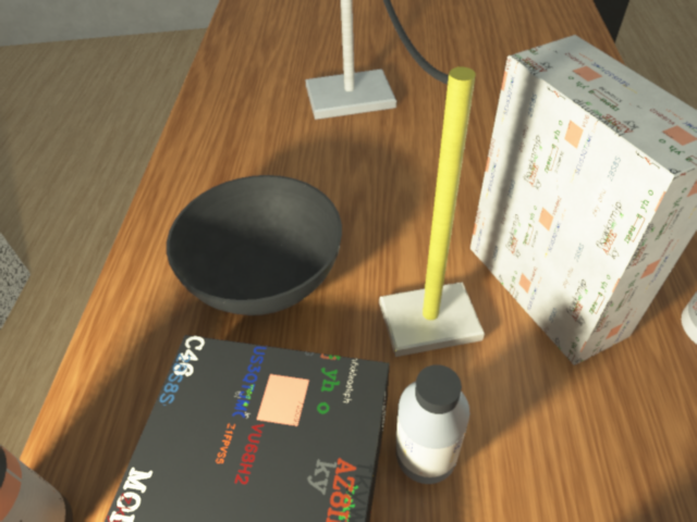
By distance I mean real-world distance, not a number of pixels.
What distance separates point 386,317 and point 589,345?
180 mm

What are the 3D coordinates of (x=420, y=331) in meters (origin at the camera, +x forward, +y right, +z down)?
(0.519, 0.067, 0.065)

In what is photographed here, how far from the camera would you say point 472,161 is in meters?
0.698

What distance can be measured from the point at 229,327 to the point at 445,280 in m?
0.222

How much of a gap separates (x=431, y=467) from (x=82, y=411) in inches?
12.04

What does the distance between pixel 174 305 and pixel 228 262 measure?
2.74 inches

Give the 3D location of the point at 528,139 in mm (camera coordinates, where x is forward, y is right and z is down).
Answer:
(449, 144, -97)

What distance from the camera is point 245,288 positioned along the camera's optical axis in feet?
1.880

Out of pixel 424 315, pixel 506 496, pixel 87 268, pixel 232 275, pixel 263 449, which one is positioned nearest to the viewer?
pixel 263 449

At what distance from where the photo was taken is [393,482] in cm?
44.5

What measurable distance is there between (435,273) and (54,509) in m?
0.339

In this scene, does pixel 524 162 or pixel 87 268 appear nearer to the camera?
pixel 524 162

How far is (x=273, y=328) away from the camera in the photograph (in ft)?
1.786

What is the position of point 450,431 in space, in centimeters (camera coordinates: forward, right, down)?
(38.1, 6.9, 11.5)

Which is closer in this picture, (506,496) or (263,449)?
(263,449)

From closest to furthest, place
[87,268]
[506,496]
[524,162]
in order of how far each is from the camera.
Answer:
[506,496] → [524,162] → [87,268]

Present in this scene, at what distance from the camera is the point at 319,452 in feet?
1.325

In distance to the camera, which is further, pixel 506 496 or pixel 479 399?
pixel 479 399

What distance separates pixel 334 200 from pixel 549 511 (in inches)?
15.27

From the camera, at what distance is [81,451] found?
0.470 meters

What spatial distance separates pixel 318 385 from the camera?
1.441ft

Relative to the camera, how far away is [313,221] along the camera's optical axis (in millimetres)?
594

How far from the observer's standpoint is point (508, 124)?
46.6 cm
